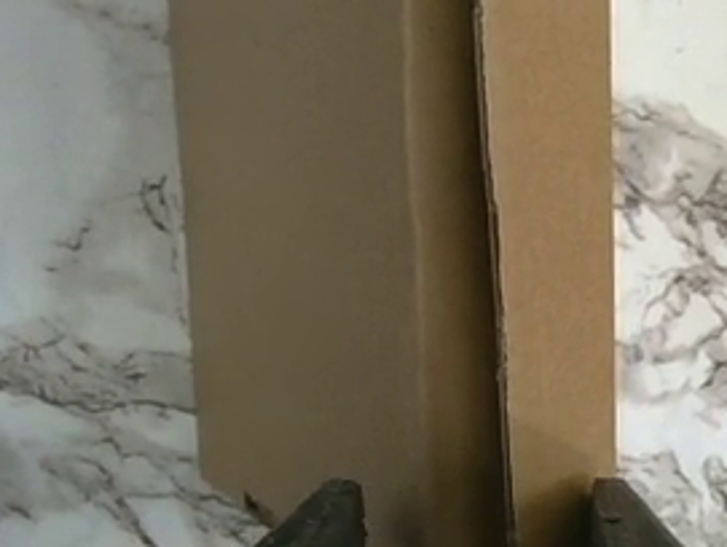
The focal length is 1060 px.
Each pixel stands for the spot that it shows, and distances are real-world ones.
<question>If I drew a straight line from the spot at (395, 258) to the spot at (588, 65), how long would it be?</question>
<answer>The Euclidean distance from the spot at (395, 258) to the spot at (588, 65) measures 3.6 centimeters.</answer>
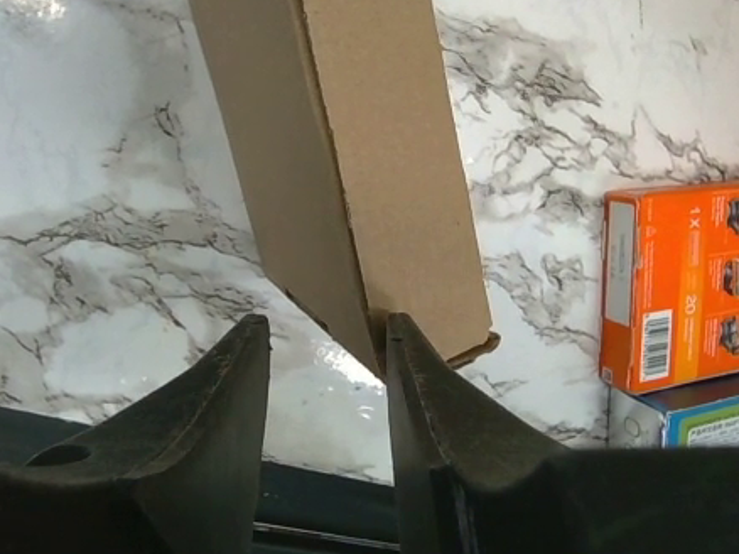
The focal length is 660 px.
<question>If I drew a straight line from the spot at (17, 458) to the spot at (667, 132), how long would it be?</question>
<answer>The Euclidean distance from the spot at (17, 458) to the spot at (667, 132) measures 33.4 centimeters.</answer>
